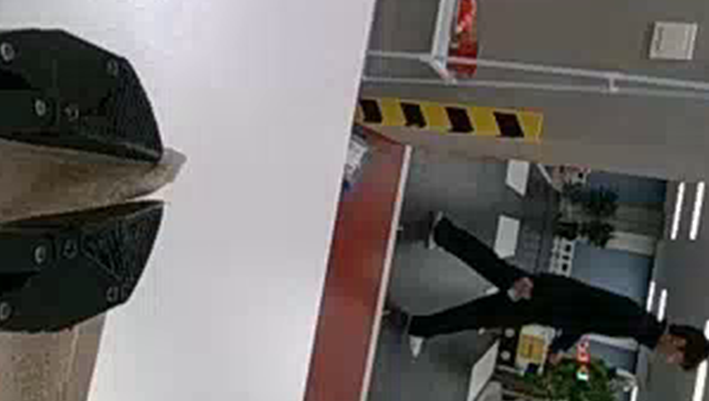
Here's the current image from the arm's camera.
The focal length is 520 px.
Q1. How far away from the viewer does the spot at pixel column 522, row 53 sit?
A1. Around 1.909 metres.

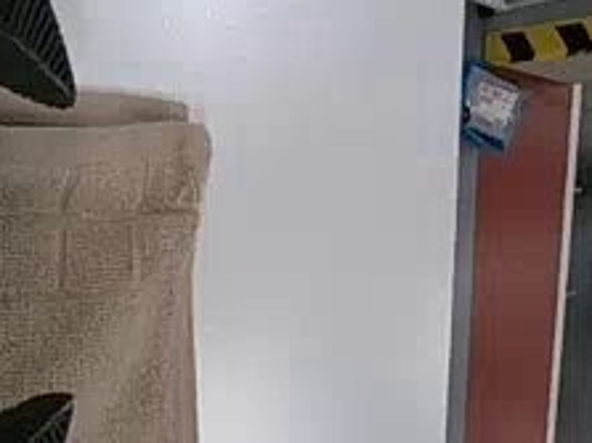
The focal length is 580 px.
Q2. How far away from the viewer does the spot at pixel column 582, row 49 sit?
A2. Around 1.820 metres.

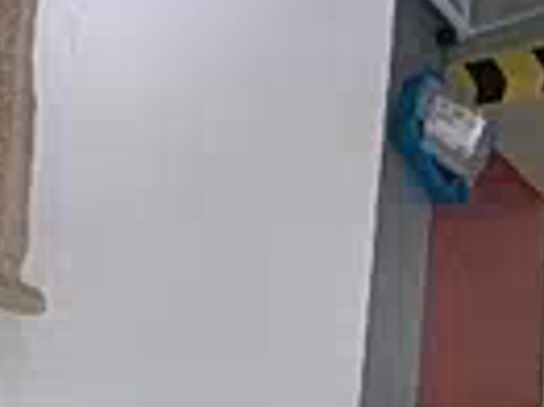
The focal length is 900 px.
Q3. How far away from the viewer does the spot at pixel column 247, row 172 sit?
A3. Around 0.427 metres.

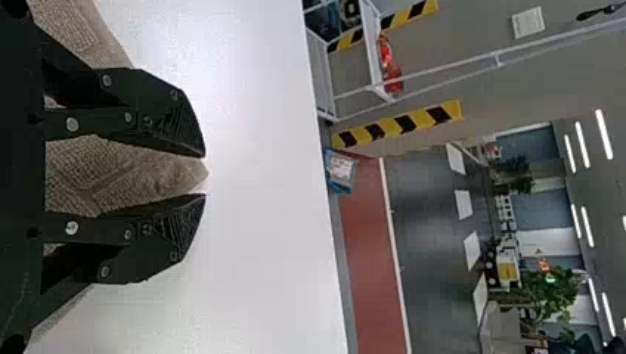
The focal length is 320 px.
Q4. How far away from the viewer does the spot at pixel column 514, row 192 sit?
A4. Around 12.242 metres.

